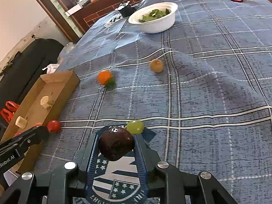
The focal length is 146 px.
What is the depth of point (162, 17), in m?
0.30
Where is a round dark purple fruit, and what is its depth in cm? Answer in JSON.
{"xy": [116, 144], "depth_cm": 11.2}
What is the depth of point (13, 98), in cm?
104.3
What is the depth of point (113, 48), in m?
0.42
